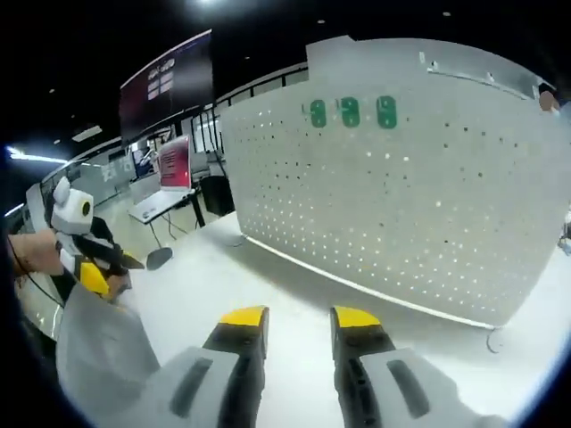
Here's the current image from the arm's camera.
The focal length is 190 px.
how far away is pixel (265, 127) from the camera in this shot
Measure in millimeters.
327 mm

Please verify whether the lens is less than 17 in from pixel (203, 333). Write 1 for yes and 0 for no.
1

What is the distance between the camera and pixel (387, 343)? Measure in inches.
2.4 in

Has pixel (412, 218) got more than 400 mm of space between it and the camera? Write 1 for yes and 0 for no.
0

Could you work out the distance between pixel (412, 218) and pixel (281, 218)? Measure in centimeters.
26.4 cm

